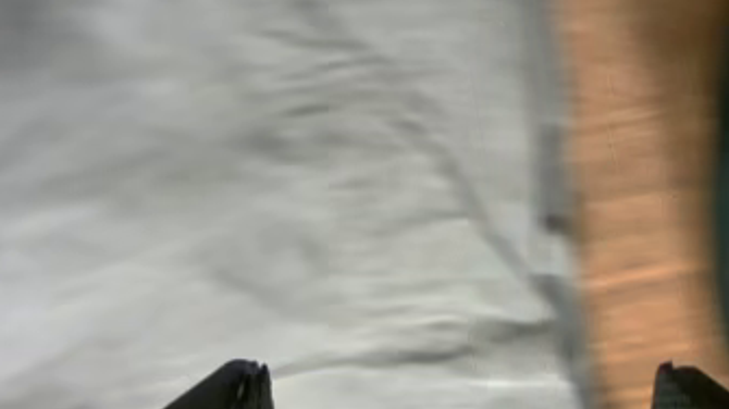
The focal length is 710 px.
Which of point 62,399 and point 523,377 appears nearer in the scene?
point 523,377

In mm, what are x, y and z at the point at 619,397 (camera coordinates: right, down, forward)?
(80, 60, 218)

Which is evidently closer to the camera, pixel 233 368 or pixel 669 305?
pixel 233 368

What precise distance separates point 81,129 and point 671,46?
143mm

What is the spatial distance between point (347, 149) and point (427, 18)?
0.133 ft

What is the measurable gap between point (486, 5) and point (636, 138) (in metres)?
0.049

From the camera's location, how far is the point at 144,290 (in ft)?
0.717

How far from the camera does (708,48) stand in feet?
0.469

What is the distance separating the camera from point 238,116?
17.4 centimetres

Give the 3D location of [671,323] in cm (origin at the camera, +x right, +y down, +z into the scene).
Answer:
(8.8, 3.4, 19.5)

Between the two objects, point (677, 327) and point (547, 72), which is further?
point (677, 327)

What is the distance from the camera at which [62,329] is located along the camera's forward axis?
0.235m

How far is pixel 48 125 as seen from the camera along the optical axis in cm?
18.5

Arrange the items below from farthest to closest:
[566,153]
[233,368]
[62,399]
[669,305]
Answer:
[62,399], [669,305], [566,153], [233,368]

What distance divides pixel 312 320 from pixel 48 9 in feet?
0.357

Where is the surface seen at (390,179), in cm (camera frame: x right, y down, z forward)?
(0.7, -0.6, 17.9)

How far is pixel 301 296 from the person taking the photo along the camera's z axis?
8.29 inches

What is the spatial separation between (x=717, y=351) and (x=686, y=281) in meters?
0.032

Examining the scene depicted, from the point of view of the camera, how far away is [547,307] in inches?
7.82

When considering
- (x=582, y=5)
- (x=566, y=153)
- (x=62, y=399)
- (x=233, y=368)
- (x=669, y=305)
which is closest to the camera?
(x=233, y=368)

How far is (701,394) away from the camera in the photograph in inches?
3.07

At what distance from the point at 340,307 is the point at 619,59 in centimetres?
10.7

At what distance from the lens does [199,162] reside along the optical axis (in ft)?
0.608
